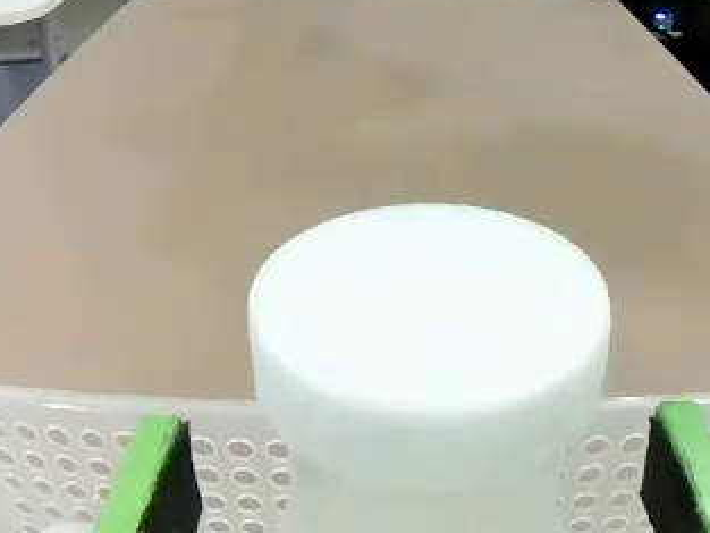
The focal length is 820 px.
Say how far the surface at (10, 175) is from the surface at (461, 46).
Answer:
43.0 cm
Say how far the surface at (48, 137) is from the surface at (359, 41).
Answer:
31.8 cm
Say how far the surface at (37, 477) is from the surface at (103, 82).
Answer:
51.1 cm
